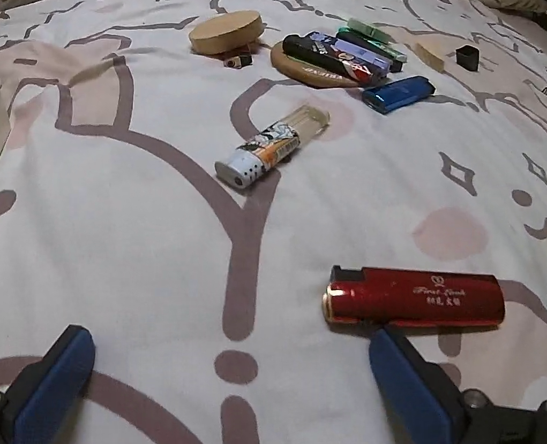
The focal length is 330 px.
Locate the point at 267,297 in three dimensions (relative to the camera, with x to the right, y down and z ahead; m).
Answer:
(-0.002, 0.027, 0.118)

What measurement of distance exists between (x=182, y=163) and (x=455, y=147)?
17.3 cm

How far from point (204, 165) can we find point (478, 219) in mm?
148

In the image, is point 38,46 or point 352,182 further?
point 38,46

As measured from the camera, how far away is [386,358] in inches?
3.74

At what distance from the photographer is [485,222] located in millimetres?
151

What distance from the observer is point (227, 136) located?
17.7 centimetres

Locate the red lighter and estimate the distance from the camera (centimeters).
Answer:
(414,301), 11.1 centimeters

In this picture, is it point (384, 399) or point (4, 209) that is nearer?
point (384, 399)

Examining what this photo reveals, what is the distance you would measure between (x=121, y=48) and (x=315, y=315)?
306 mm

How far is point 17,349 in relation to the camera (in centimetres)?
9.0

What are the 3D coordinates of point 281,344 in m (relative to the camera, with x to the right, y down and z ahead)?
(0.003, 0.041, 0.107)

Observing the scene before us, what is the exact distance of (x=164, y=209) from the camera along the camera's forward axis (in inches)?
5.53

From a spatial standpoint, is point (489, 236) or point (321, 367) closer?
point (321, 367)

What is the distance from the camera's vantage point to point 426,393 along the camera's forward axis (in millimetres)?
71

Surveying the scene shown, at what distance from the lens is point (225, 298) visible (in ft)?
0.381

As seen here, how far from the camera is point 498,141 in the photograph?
20.9 centimetres

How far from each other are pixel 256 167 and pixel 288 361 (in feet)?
0.285
